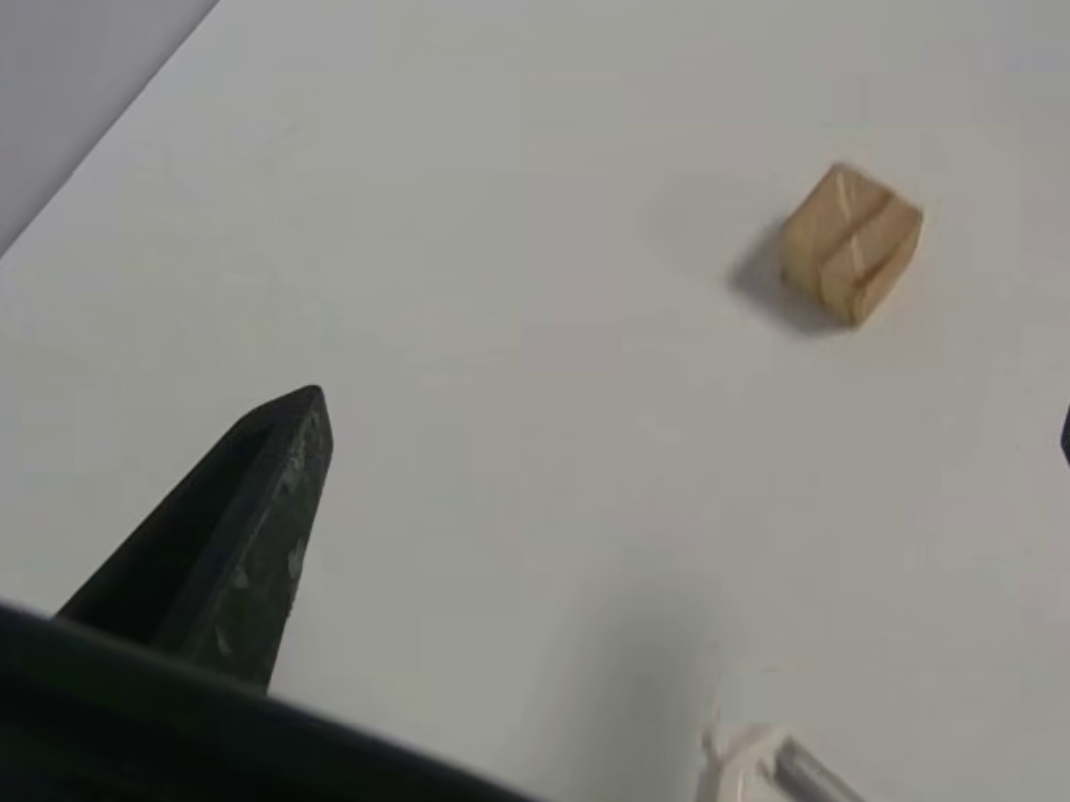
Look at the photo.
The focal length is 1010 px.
### Is the untouched wooden cube's width under 6 cm?
Yes.

### What's the camera depth reading for the untouched wooden cube? Tell me briefly.
Estimated at 23.6 cm.

